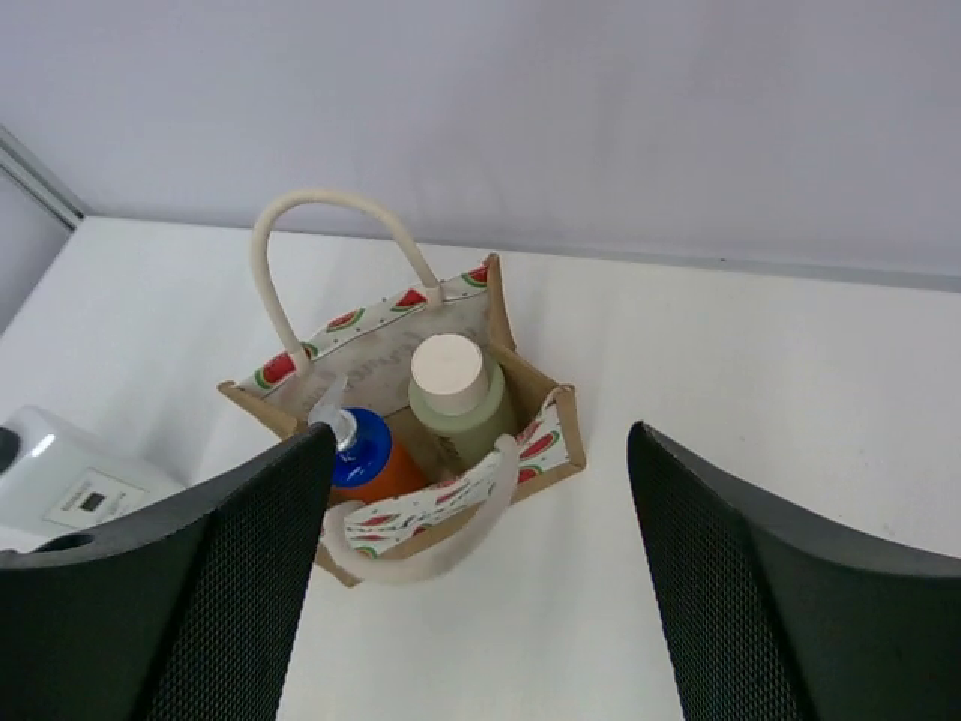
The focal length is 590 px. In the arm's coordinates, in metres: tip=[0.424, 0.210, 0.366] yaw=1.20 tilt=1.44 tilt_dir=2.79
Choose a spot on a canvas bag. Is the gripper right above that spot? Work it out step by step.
Canvas bag: at (541, 445)
Where the gripper would land: (569, 624)
Offset right in the picture ≈ -0.009 m
Offset up in the picture ≈ 0.119 m
Picture right, in the arm's axes = (cos(yaw), sin(yaw)) = (cos(1.20), sin(1.20)) = (0.362, 0.932)
Picture up, in the arm's axes = (-sin(yaw), cos(yaw)) = (-0.932, 0.362)
Move = offset right × picture right + offset up × picture up = -0.009 × (0.362, 0.932) + 0.119 × (-0.932, 0.362) = (-0.114, 0.035) m
Goal = tip + move = (0.424, 0.210) + (-0.114, 0.035) = (0.310, 0.245) m
Distance to move = √((-0.114)² + 0.035²) = 0.119 m
Lined up (within 0.02 m)? 0.119 ≥ 0.02, so no
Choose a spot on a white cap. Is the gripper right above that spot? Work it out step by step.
White cap: at (448, 383)
Where the gripper would land: (569, 624)
Offset right in the picture ≈ -0.060 m
Offset up in the picture ≈ 0.126 m
Picture right, in the arm's axes = (cos(yaw), sin(yaw)) = (cos(1.20), sin(1.20)) = (0.362, 0.932)
Picture up, in the arm's axes = (-sin(yaw), cos(yaw)) = (-0.932, 0.362)
Move = offset right × picture right + offset up × picture up = -0.060 × (0.362, 0.932) + 0.126 × (-0.932, 0.362) = (-0.139, -0.010) m
Goal = tip + move = (0.424, 0.210) + (-0.139, -0.010) = (0.285, 0.200) m
Distance to move = √((-0.139)² + (-0.010)²) = 0.139 m
Lined up (within 0.02 m)? 0.139 ≥ 0.02, so no
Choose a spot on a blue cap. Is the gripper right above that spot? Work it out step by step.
Blue cap: at (364, 452)
Where the gripper would land: (569, 624)
Offset right in the picture ≈ -0.119 m
Offset up in the picture ≈ 0.089 m
Picture right, in the arm's axes = (cos(yaw), sin(yaw)) = (cos(1.20), sin(1.20)) = (0.362, 0.932)
Picture up, in the arm's axes = (-sin(yaw), cos(yaw)) = (-0.932, 0.362)
Move = offset right × picture right + offset up × picture up = -0.119 × (0.362, 0.932) + 0.089 × (-0.932, 0.362) = (-0.126, -0.079) m
Goal = tip + move = (0.424, 0.210) + (-0.126, -0.079) = (0.298, 0.131) m
Distance to move = √((-0.126)² + (-0.079)²) = 0.149 m
Lined up (within 0.02 m)? 0.149 ≥ 0.02, so no
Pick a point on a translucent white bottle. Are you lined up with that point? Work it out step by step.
Translucent white bottle: at (60, 481)
Where the gripper would land: (569, 624)
Offset right in the picture ≈ -0.351 m
Offset up in the picture ≈ 0.083 m
Picture right, in the arm's axes = (cos(yaw), sin(yaw)) = (cos(1.20), sin(1.20)) = (0.362, 0.932)
Picture up, in the arm's axes = (-sin(yaw), cos(yaw)) = (-0.932, 0.362)
Move = offset right × picture right + offset up × picture up = -0.351 × (0.362, 0.932) + 0.083 × (-0.932, 0.362) = (-0.204, -0.297) m
Goal = tip + move = (0.424, 0.210) + (-0.204, -0.297) = (0.220, -0.087) m
Distance to move = √((-0.204)² + (-0.297)²) = 0.360 m
Lined up (within 0.02 m)? 0.360 ≥ 0.02, so no
